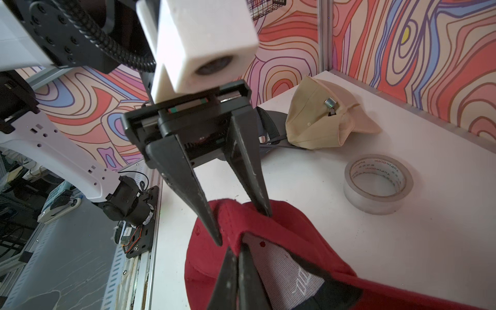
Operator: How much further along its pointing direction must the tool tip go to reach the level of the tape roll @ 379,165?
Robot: Roughly 24.1 cm ahead of the tips.
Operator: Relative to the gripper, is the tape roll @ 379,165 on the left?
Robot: No
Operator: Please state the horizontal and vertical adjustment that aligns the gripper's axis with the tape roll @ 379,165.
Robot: Move the gripper 27.8 cm to the right and 8.4 cm down.
